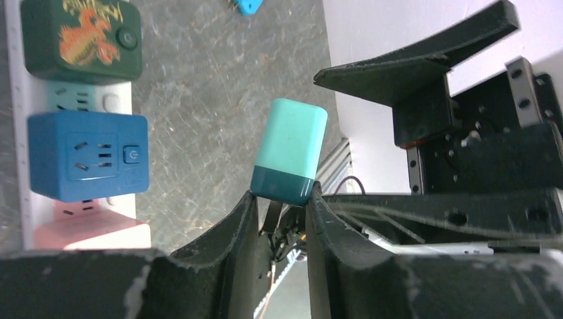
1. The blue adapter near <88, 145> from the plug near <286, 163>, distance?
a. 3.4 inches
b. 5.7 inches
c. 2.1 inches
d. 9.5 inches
b.
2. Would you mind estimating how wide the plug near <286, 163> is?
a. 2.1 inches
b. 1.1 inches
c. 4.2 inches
b.
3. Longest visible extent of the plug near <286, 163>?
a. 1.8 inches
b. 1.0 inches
a.
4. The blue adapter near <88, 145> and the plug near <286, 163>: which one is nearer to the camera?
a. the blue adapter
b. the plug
b.
